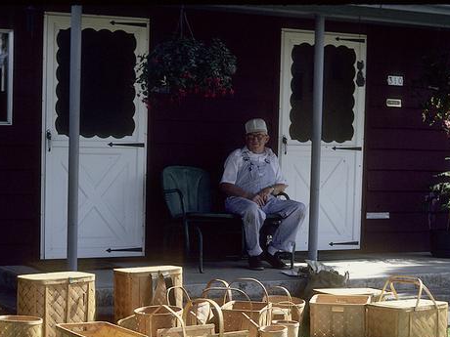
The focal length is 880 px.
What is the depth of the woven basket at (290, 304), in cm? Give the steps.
Endpoints: (269, 290), (303, 313)
True size ≈ 29.2 cm
Size in pixels = √((303 - 269)² + (313 - 290)²) = 41 px
Distance from the camera = focal length × true size / size in pixels = 880 × 29.2 / 41 = 626.7 cm
